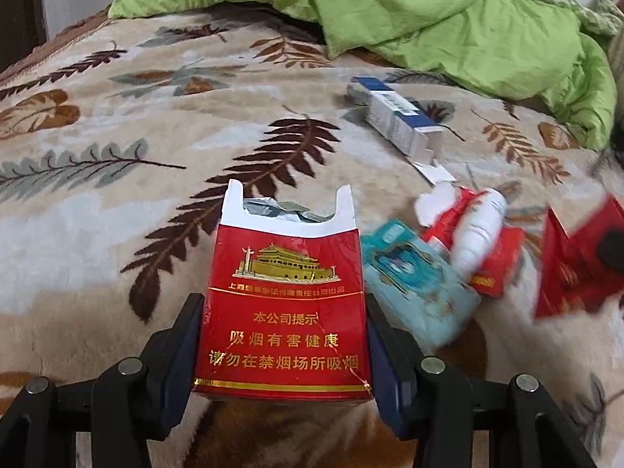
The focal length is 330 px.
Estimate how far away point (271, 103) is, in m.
0.318
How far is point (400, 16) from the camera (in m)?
0.431
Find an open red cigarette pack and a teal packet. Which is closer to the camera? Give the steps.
Open red cigarette pack: pixel (283, 314), depth ≈ 10.5 cm
Teal packet: pixel (413, 287), depth ≈ 15.9 cm
Compare the depths: 10.5 < 15.9
Answer: open red cigarette pack
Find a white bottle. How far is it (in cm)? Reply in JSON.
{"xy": [478, 233], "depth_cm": 18.9}
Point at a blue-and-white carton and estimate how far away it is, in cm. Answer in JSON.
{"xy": [397, 119], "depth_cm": 27.7}
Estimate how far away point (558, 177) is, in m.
0.319
